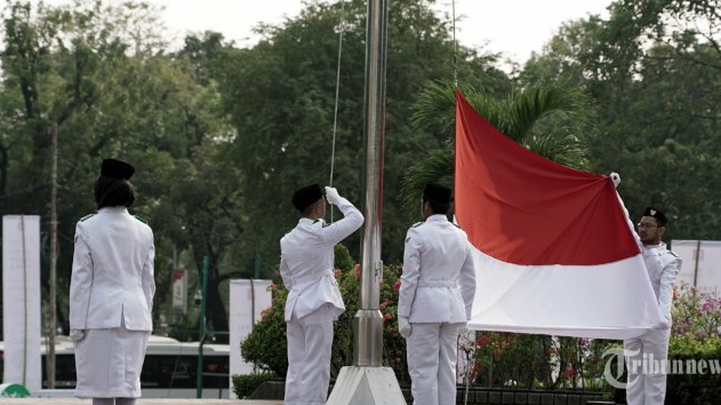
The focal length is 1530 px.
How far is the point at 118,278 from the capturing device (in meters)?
9.47

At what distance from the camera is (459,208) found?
13.7 m

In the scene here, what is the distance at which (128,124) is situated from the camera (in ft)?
202

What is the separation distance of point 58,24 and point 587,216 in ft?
166

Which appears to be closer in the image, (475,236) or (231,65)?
(475,236)

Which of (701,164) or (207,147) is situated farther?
(207,147)

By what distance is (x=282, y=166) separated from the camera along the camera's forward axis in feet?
154

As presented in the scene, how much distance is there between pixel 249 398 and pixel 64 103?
136 feet

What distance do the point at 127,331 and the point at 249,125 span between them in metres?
37.9

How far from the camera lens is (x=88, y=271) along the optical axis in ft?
30.9

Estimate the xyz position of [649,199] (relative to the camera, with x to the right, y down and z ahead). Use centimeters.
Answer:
(930, -9, 4935)

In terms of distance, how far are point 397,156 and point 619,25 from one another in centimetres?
882

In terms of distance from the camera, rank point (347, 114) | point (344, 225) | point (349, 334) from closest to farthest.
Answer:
point (344, 225) → point (349, 334) → point (347, 114)

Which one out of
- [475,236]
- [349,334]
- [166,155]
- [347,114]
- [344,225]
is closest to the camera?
[344,225]

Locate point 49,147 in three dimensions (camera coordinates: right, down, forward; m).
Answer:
(-12.39, -2.21, 61.18)

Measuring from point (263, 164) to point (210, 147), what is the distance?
17598mm

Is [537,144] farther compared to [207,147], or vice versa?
[207,147]

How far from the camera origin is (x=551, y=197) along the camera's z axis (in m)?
13.5

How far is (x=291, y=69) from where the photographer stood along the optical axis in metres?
47.3

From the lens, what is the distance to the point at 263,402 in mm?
18862

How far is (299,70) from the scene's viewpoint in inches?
1844

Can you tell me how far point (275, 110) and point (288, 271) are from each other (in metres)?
34.9

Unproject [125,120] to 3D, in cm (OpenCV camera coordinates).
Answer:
(-946, -328, 6168)
